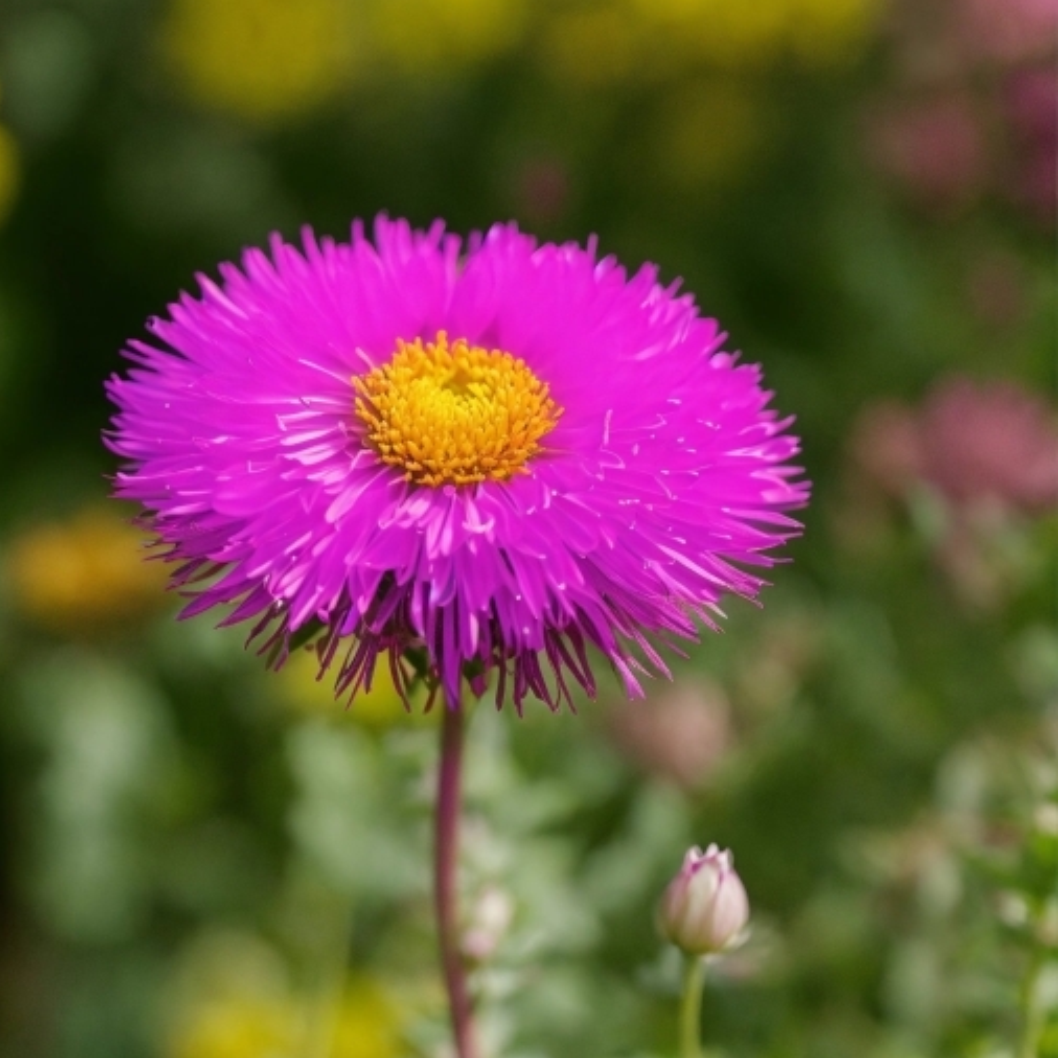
The yellow flower center measures 1.2 cm across.
